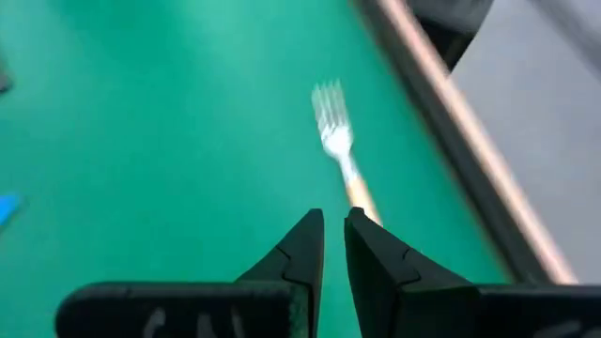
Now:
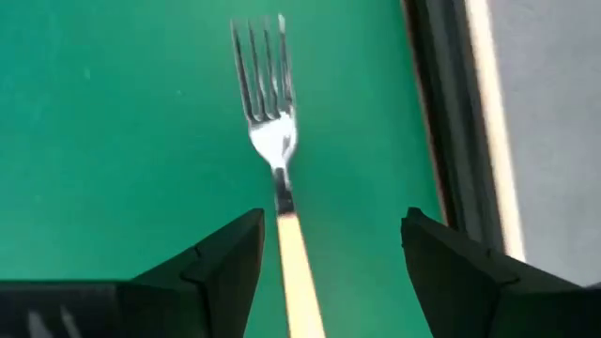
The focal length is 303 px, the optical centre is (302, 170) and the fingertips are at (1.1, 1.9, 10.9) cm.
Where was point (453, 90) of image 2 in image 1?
[442, 121]
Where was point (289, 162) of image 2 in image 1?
[351, 151]
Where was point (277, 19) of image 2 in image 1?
[336, 84]
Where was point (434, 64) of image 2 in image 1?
[428, 109]
